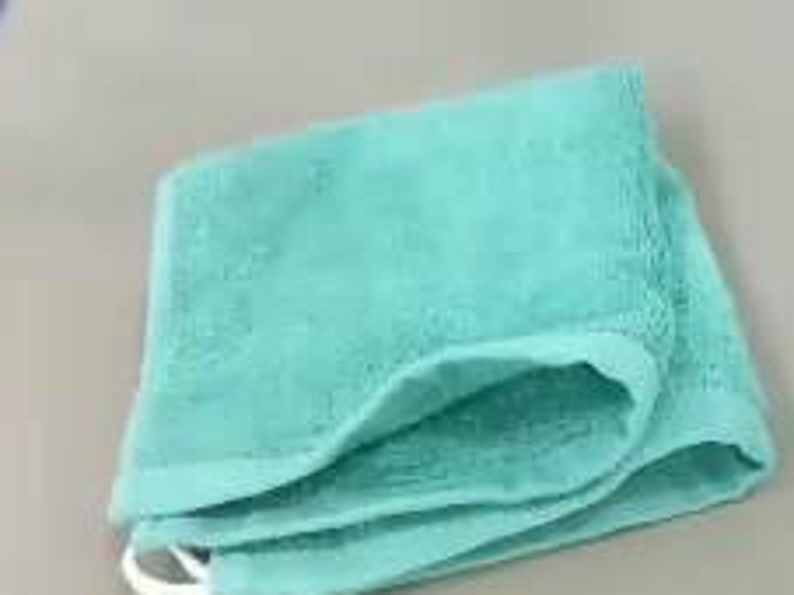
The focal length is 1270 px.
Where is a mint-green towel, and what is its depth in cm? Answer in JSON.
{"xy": [452, 432], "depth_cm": 36.1}
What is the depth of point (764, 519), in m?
0.351
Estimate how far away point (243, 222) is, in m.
0.435
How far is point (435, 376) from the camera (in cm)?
34.8
